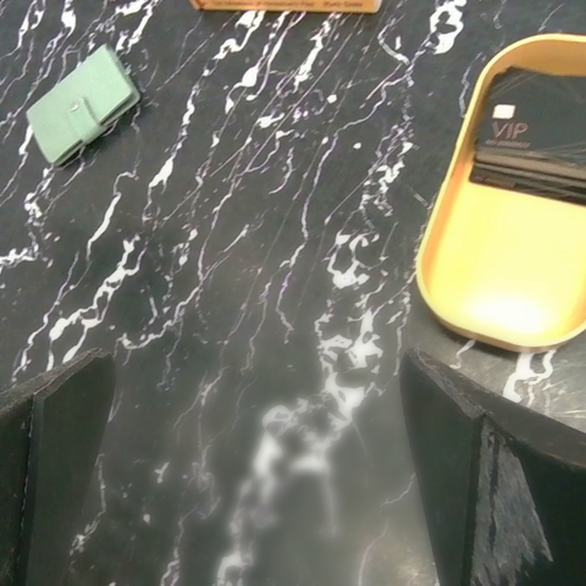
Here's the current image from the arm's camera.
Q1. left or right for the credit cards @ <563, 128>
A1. Right

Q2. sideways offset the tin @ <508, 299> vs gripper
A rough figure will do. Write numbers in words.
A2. Right fifteen centimetres

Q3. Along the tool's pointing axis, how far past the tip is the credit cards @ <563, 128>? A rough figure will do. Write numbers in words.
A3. Nineteen centimetres

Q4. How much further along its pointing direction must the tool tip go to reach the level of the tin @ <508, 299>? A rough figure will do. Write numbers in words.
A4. Thirteen centimetres

